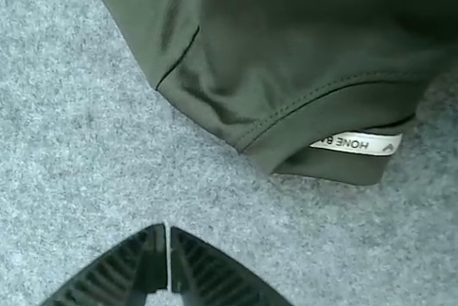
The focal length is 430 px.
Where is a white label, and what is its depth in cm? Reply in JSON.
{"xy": [356, 142], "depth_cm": 19.0}
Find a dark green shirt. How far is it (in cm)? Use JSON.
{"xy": [287, 30], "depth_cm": 18.8}
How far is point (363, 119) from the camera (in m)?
0.186
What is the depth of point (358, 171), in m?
0.197
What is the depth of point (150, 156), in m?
0.246
